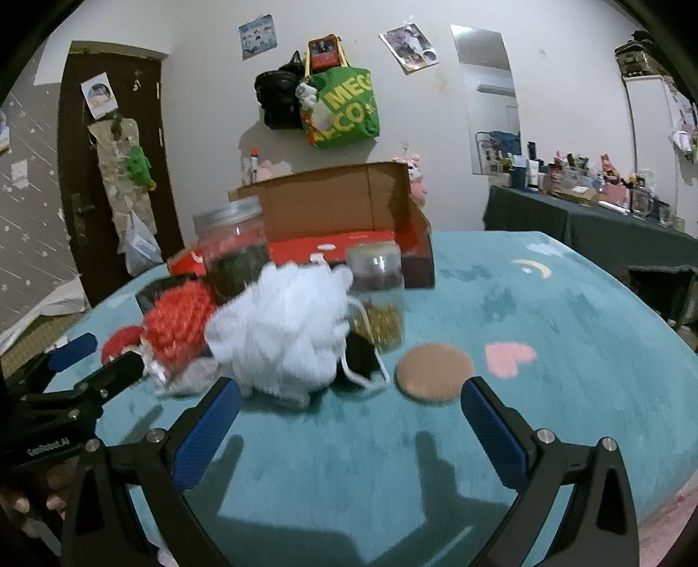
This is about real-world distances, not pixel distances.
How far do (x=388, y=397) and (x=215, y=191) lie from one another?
1.560m

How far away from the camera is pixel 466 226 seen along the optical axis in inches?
48.85

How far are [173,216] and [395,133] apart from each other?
138.0 cm

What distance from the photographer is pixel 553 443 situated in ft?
0.179

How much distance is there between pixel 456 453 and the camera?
12.0cm

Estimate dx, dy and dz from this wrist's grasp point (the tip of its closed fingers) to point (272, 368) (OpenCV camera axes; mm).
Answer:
(-42, -2, 4)

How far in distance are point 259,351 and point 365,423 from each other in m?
0.076

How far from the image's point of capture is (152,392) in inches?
7.08

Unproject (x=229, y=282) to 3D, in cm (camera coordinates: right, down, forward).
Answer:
(-9.0, -1.5, 18.6)

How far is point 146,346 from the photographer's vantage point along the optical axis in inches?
8.24

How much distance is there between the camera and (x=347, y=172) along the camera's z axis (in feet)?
1.533

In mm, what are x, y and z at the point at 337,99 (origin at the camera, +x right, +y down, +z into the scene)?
(-54, -851, 884)

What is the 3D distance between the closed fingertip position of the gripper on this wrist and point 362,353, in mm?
38

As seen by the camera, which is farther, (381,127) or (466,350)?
(381,127)

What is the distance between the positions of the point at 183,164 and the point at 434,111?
4.682 feet

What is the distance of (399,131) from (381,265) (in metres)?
1.201

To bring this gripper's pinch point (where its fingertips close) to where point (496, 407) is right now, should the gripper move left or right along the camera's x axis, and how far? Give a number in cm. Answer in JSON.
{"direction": "right", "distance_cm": 5.0}

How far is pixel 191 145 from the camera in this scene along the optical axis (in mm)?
1168

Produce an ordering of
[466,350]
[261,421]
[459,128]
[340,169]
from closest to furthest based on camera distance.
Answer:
[261,421] → [466,350] → [340,169] → [459,128]

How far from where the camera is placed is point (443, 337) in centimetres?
21.2

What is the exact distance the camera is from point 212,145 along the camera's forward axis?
1.168 metres

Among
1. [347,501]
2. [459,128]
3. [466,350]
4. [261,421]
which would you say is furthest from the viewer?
[459,128]

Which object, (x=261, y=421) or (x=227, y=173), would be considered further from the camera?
(x=227, y=173)

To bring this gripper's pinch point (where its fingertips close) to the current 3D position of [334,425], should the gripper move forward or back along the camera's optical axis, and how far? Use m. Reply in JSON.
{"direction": "forward", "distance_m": 0.021}

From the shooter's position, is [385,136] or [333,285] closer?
[333,285]

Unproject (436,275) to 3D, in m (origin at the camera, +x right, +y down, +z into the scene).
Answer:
(0.108, -0.034, 0.321)

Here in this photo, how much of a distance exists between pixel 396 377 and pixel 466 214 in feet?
4.181
